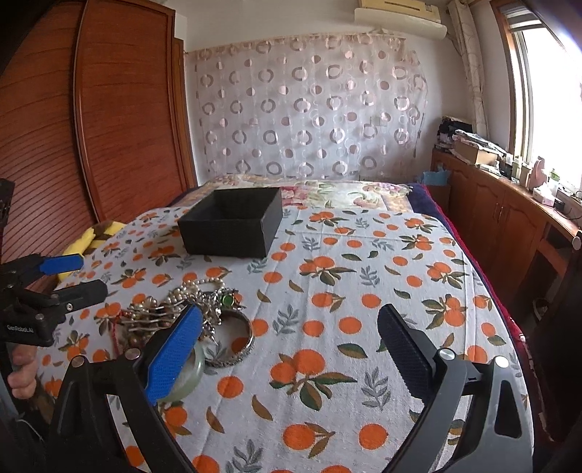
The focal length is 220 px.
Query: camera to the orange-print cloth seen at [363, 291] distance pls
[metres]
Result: 0.24 m.
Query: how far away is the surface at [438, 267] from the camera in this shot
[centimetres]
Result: 26 cm.
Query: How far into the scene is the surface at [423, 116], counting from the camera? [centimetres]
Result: 160 cm.
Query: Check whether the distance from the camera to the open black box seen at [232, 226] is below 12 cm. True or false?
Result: False.
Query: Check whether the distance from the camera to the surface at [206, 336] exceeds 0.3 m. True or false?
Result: False.
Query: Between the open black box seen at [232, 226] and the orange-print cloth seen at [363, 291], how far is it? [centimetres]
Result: 18 cm.
